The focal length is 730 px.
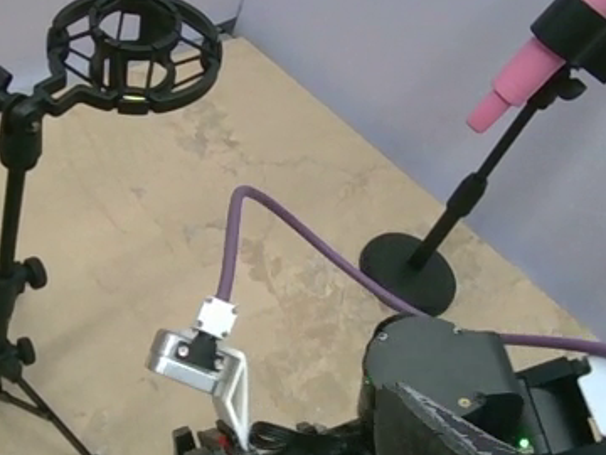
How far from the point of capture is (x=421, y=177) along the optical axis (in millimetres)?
969

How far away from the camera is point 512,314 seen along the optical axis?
841 mm

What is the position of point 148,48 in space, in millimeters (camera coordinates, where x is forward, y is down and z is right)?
(383, -95, -82)

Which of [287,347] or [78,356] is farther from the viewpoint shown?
[287,347]

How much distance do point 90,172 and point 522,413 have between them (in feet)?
1.772

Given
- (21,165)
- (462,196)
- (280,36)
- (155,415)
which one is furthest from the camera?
(280,36)

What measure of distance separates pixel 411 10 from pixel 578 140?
0.246 metres

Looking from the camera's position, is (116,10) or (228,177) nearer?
(116,10)

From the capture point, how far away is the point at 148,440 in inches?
22.34

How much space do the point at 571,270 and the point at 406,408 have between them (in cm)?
81.2

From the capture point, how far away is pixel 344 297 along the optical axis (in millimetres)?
762

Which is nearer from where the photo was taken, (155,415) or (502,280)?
(155,415)

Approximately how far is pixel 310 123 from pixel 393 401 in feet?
2.746

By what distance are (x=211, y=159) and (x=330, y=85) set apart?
253mm

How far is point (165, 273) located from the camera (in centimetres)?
69.5

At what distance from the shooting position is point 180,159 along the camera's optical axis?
81.7cm

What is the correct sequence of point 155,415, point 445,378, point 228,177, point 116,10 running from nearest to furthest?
1. point 445,378
2. point 116,10
3. point 155,415
4. point 228,177

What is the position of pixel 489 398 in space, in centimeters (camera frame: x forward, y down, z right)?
(32.6, 7.5, 8.0)

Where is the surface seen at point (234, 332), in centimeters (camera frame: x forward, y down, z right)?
(67.4, 9.9, -6.5)

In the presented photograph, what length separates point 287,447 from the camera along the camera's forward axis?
37.7cm

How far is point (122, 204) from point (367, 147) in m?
0.362

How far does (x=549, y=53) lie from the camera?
59.2 cm

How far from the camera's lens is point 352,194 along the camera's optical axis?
0.887 meters
